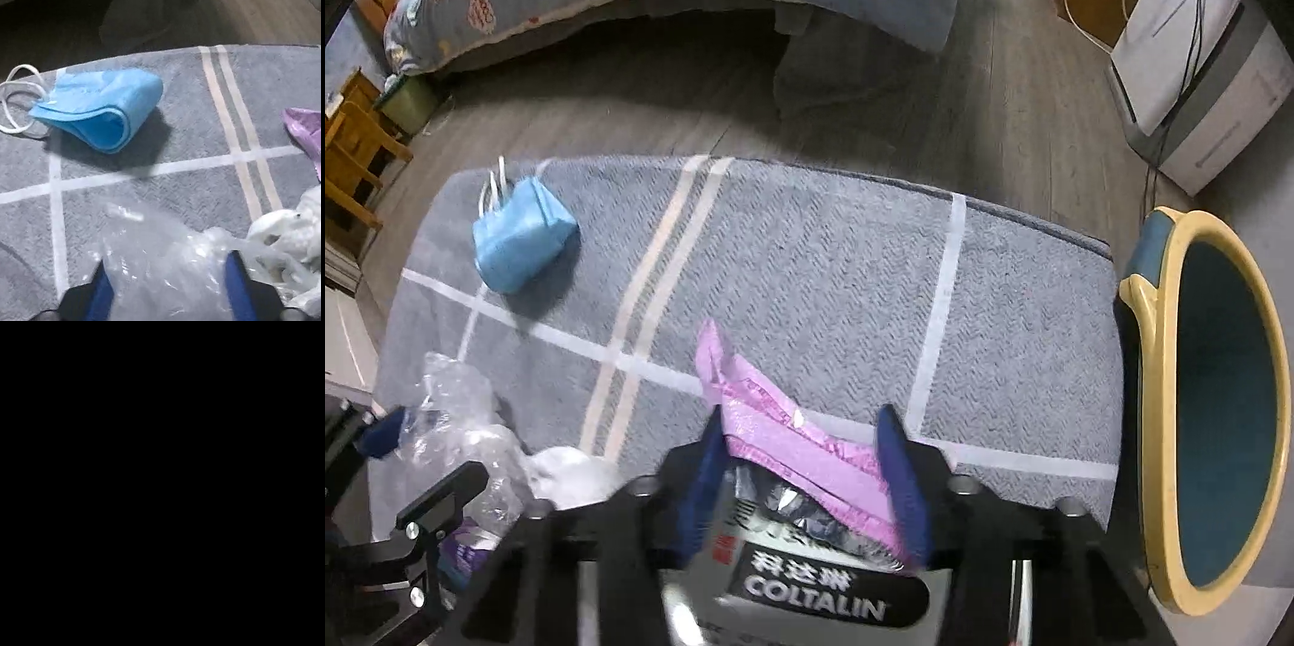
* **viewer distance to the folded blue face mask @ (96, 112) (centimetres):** 15
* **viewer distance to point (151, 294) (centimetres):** 11
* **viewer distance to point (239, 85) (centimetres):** 22
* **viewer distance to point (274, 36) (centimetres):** 65
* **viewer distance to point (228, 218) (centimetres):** 16
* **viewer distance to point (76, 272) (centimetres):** 14
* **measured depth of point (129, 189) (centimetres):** 17
